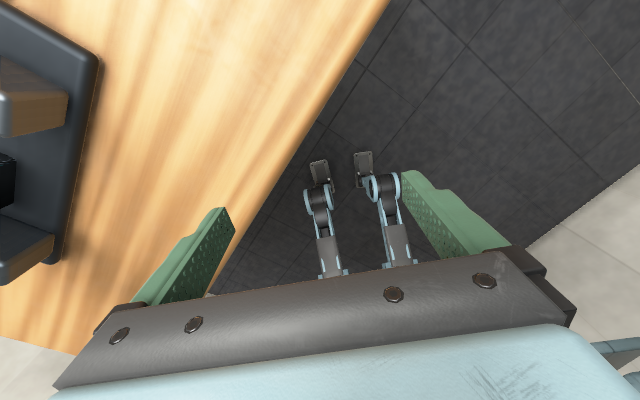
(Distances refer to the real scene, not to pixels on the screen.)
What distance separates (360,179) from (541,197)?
107.9 cm

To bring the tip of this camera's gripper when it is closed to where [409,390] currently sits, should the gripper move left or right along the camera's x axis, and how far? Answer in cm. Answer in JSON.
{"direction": "right", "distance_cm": 1.9}

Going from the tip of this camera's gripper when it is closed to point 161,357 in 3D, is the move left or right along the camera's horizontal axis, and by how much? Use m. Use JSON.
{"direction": "left", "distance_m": 0.032}

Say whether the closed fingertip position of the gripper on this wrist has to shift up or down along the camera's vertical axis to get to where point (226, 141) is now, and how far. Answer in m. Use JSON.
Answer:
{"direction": "up", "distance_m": 0.082}

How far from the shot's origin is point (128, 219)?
0.386m

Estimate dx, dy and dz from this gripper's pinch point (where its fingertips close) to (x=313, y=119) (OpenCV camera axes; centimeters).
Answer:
(-0.5, -11.1, 17.2)

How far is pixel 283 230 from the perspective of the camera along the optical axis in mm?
1439

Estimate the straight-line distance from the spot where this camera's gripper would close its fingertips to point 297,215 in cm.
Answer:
124.6

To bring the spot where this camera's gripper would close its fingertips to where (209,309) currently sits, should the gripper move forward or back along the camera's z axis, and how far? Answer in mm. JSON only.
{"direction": "back", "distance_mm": 89}

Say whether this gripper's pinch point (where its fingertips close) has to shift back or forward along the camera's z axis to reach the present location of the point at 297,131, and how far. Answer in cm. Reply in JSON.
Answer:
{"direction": "forward", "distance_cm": 17.3}

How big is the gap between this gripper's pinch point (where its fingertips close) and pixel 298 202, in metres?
1.201

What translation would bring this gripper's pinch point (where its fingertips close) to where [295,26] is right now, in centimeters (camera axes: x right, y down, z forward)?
(-2.3, -19.7, 11.6)

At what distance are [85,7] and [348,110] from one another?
0.967 metres

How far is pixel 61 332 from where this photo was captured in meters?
0.520

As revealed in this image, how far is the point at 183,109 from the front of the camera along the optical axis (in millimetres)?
308

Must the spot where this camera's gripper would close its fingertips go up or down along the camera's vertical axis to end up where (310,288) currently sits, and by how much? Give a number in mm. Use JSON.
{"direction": "down", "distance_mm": 21}

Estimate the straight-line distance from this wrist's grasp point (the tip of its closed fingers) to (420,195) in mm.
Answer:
64

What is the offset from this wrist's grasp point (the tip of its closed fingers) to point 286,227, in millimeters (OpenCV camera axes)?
(-196, 162, 1276)

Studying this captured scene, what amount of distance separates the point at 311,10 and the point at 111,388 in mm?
327

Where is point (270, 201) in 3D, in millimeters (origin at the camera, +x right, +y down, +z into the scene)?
(-278, 8, 1342)
